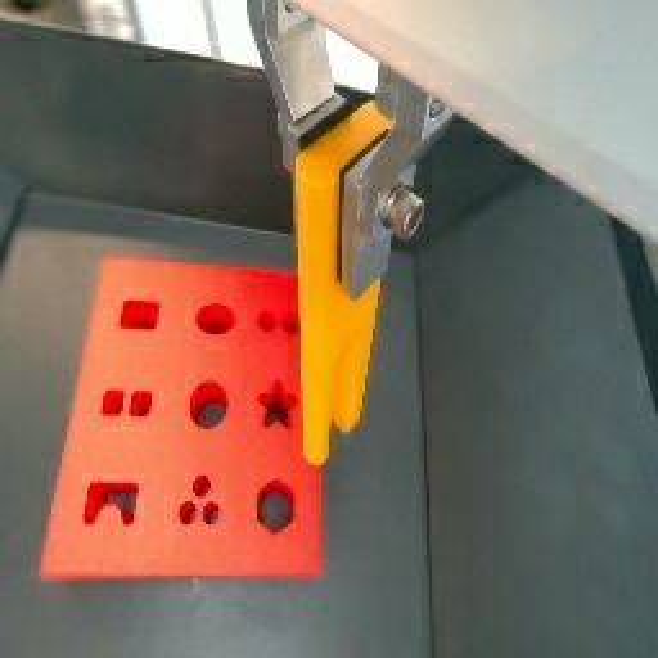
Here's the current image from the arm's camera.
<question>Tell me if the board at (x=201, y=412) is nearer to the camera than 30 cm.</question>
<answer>No</answer>
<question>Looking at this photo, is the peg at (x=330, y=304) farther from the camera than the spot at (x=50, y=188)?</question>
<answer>No</answer>
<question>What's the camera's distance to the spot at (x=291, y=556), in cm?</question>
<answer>About 35.0 cm.</answer>
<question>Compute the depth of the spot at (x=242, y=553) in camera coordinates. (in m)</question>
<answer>The camera is 0.345 m from the spot at (x=242, y=553).</answer>
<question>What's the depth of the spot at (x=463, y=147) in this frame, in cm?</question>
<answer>Around 43.7 cm.</answer>
